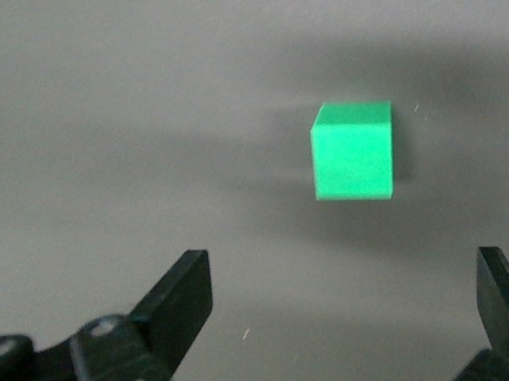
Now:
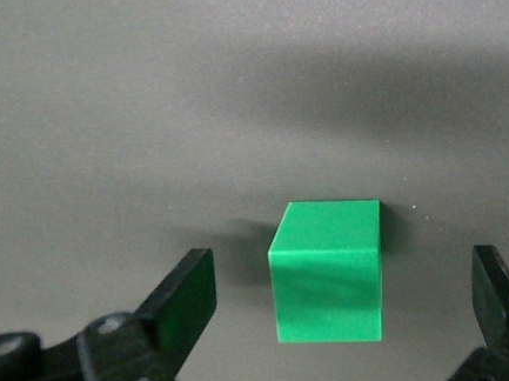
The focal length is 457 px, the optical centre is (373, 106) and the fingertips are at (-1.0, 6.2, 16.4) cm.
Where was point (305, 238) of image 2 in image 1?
[337, 118]
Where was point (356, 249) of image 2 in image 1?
[375, 125]
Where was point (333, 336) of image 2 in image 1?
[356, 191]
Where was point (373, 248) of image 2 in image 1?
[387, 126]
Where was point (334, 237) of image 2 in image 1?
[359, 118]
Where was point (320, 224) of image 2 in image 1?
[348, 113]
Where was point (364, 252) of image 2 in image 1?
[381, 128]
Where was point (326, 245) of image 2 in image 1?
[353, 121]
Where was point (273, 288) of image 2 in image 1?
[313, 153]
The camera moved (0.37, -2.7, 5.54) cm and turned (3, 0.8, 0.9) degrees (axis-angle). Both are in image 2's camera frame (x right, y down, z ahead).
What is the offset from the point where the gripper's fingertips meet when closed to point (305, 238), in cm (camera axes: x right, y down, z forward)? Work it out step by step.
Match in image 1: (337, 118)
Lens distortion: small
With the camera's turn undone = (337, 118) rotated by (-3, -0.8, -0.9) degrees = (331, 143)
Disparity in y = 143 - 238 = -95 px
Pixels from centre = 143 - 106 = 37 px
Depth = (focal length · move down - pixels from centre · move ahead) / disparity = (457 · (-2.7) - 37 · 5.54) / (-95) = (-1233.9 - 204.98) / (-95) = -1438.88 / (-95) = 15.1 cm
Right of the camera = (x - centre x) · depth / focal length = (305 - 373) · 15.1 / 457 = -2.2 cm
Down from the camera = (y - centre y) · depth / focal length = (238 - 106) · 15.1 / 457 = 4.4 cm
From the fingertips = (right, down, depth) - fingertips = (-2.2, 4.4, 15.1) - (-1.0, 6.2, 16.4) = (-1.2, -1.8, -1.3) cm
Would the fingertips close on that exact spot? no
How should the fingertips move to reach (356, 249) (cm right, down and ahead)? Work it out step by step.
Match in image 1: (375, 125)
Lens distortion: small
With the camera's turn undone = (375, 125) rotated by (-3, -0.8, -0.9) degrees = (369, 149)
Disparity in y = 149 - 249 = -100 px
Pixels from centre = 149 - 106 = 43 px
Depth = (focal length · move down - pixels from centre · move ahead) / disparity = (457 · (-2.7) - 43 · 5.54) / (-100) = (-1233.9 - 238.22) / (-100) = -1472.12 / (-100) = 14.7 cm
Right of the camera = (x - centre x) · depth / focal length = (356 - 373) · 14.7 / 457 = -0.5 cm
Down from the camera = (y - centre y) · depth / focal length = (249 - 106) · 14.7 / 457 = 4.6 cm
From the fingertips = (right, down, depth) - fingertips = (-0.5, 4.6, 14.7) - (-1.0, 6.2, 16.4) = (0.5, -1.6, -1.7) cm
Would the fingertips close on that exact spot? maybe
